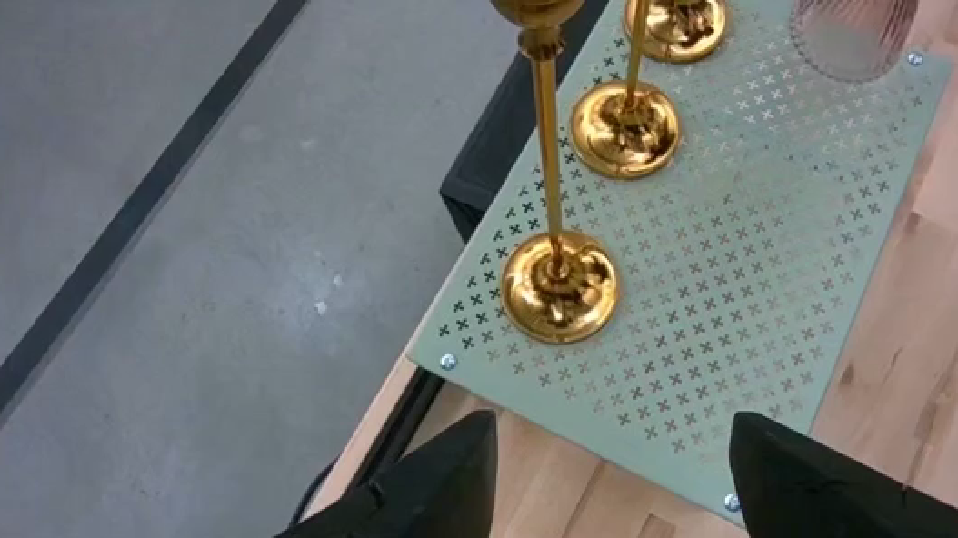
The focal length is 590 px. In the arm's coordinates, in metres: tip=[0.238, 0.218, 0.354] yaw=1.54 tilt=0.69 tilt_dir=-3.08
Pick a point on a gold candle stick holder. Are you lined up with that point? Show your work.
Gold candle stick holder: pixel (560, 278)
Going straight down, the gripper lands at: (616, 513)
Gap right in the picture ~ -0.027 m
Gap up in the picture ~ 0.117 m
Picture right, in the arm's axes = (cos(yaw), sin(yaw)) = (cos(1.54), sin(1.54)) = (0.031, 1.000)
Picture up, in the arm's axes = (-sin(yaw), cos(yaw)) = (-1.000, 0.031)
Move = gap right * picture right + gap up * picture up = -0.027 * (0.031, 1.000) + 0.117 * (-1.000, 0.031) = (-0.118, -0.023) m
Target = tip + move = (0.238, 0.218) + (-0.118, -0.023) = (0.120, 0.195) m
Length of the move = sqrt((-0.118)**2 + (-0.023)**2) = 0.120 m
Lined up (within 0.02 m)? 0.120 >= 0.02, so no
